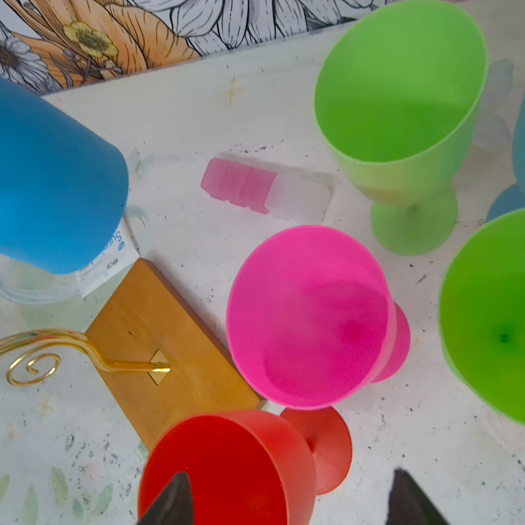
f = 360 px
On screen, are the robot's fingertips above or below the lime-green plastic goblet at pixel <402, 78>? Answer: In the picture, the robot's fingertips are below the lime-green plastic goblet at pixel <402, 78>.
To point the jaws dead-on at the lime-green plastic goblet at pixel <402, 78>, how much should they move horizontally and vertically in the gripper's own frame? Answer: The gripper should go 65 mm to the right and 93 mm up.
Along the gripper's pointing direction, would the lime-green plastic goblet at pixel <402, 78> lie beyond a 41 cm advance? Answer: no
